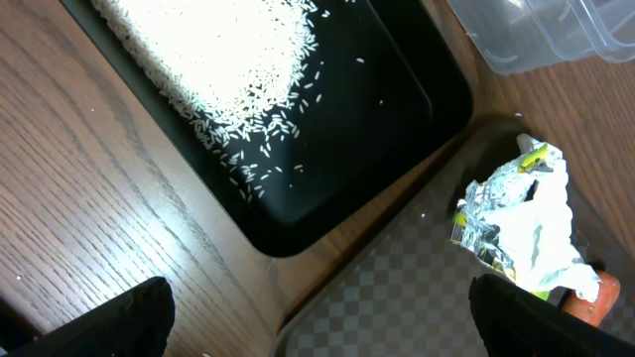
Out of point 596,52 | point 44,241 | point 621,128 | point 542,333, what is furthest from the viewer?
point 621,128

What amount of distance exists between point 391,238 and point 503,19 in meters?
0.18

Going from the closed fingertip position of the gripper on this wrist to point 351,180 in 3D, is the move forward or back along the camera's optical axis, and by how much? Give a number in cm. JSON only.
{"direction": "forward", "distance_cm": 15.8}

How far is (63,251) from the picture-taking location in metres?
0.23

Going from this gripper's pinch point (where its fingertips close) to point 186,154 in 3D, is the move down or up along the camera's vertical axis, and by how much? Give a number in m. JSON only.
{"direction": "up", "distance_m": 0.050}

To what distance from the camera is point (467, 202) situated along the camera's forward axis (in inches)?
9.74

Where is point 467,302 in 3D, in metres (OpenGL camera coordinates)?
(0.131, -0.109, -0.283)

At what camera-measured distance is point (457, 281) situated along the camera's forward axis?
10.99 inches

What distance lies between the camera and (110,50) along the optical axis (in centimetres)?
20.9

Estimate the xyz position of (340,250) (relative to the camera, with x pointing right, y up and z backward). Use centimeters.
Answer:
(1.7, -5.7, -26.1)

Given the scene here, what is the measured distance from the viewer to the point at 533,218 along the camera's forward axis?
252mm

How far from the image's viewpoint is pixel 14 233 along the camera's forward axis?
218 mm

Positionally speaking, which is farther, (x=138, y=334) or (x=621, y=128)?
(x=621, y=128)

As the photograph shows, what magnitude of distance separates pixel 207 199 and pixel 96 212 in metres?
0.08

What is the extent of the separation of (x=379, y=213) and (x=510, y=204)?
0.10 meters

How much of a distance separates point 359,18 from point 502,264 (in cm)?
22.2

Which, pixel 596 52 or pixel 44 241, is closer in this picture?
pixel 596 52

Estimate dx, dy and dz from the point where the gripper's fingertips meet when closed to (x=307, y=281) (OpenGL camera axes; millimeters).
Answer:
(-9, -48, -163)

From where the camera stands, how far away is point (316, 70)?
0.791ft

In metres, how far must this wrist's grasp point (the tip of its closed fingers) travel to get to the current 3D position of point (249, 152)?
0.16

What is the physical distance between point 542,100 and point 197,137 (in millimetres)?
291

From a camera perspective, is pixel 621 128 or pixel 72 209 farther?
pixel 621 128

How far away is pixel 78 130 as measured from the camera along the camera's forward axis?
8.63 inches

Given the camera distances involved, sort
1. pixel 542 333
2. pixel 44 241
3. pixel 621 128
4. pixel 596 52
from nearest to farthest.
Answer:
pixel 542 333
pixel 596 52
pixel 44 241
pixel 621 128

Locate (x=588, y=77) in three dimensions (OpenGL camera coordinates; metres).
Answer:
(0.244, 0.092, -0.289)

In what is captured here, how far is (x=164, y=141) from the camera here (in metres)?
0.23
